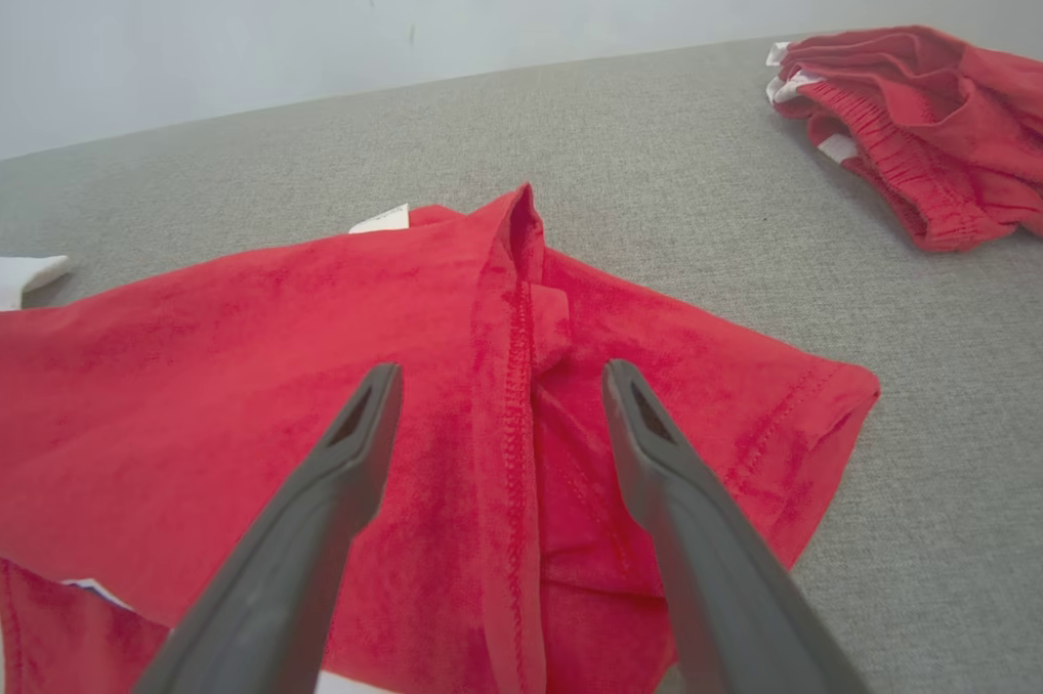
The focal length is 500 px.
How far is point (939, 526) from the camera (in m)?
0.139
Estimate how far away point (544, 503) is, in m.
0.152
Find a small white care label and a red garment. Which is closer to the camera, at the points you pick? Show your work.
Small white care label: at (388, 221), depth ≈ 22.4 cm
Red garment: at (1007, 142), depth ≈ 17.1 cm
Compare the depths: 17.1 < 22.4
Closer to the camera: red garment
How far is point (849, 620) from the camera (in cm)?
13.1
